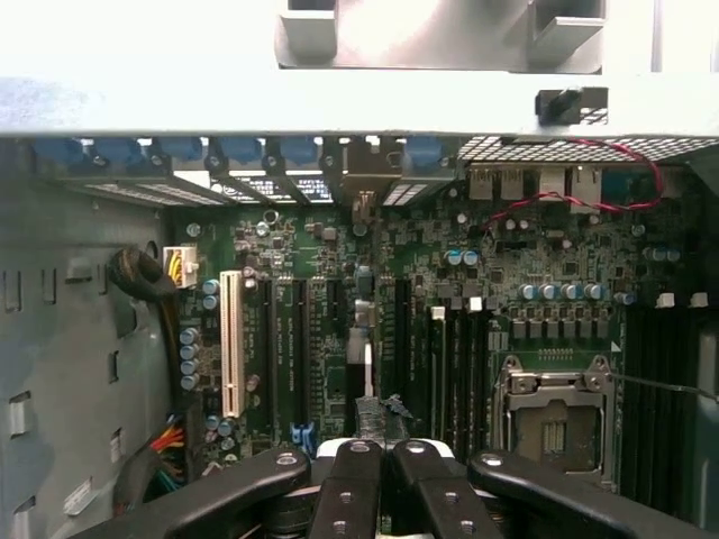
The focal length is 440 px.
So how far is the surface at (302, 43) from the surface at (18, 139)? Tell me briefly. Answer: 6.7 in
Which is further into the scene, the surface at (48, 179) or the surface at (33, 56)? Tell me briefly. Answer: Probably the surface at (33, 56).
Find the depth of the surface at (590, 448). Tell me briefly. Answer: 10.8 in.
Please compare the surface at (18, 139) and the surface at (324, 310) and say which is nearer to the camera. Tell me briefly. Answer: the surface at (18, 139)
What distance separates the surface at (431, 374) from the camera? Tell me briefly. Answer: Approximately 10.6 in.
